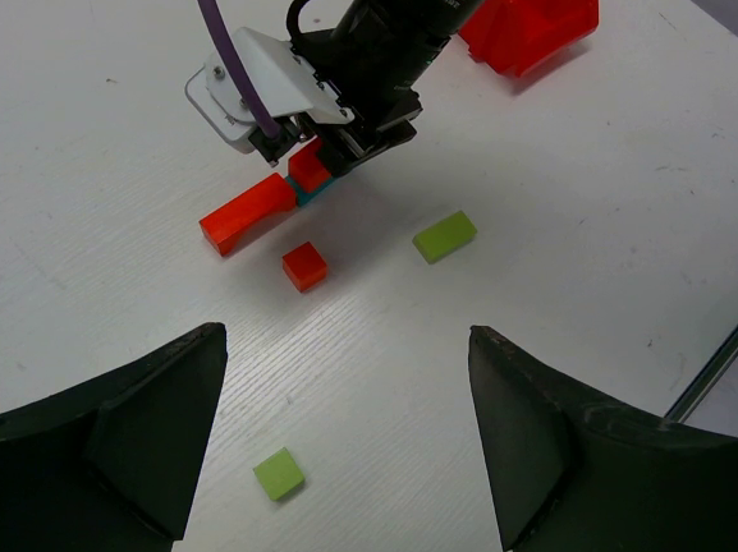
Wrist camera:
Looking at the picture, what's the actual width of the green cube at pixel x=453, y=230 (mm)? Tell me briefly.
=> Around 27 mm, I'd say.
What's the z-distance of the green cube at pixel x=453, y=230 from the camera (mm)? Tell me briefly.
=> The camera is 427 mm from the green cube at pixel x=453, y=230.
